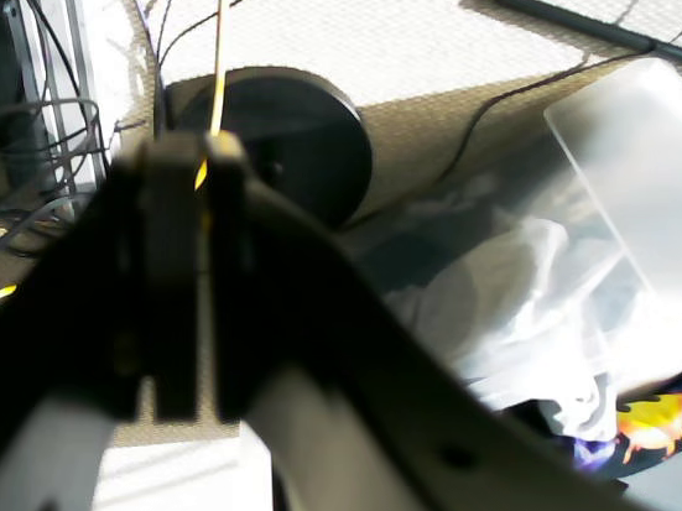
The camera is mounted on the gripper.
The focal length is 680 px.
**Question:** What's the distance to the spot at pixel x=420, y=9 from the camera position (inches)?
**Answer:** 25.8

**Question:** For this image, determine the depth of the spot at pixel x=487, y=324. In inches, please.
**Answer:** 25.1

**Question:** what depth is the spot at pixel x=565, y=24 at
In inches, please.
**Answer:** 26.6

